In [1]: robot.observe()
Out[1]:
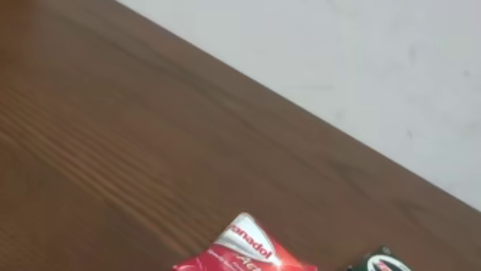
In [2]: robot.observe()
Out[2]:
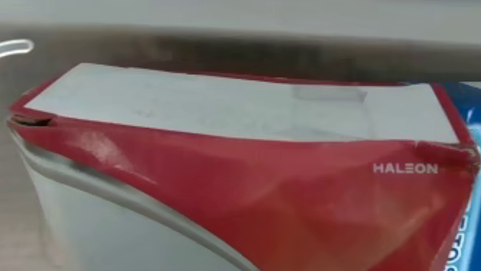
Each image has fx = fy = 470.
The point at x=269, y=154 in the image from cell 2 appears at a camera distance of 0.062m.
